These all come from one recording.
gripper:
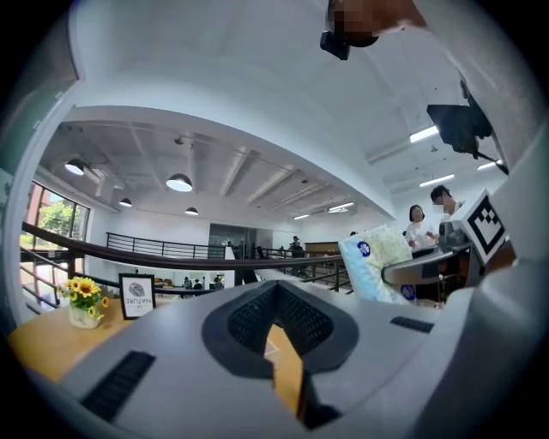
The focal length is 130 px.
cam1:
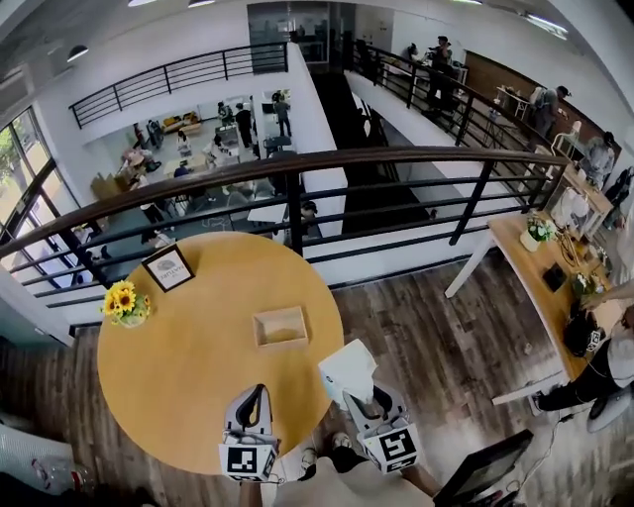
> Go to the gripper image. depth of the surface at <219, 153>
Roughly 9.7 feet
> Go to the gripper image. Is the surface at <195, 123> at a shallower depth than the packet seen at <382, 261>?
No
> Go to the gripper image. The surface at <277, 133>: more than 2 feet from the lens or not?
Yes
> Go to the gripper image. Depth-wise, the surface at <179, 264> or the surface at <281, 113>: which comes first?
The surface at <179, 264>
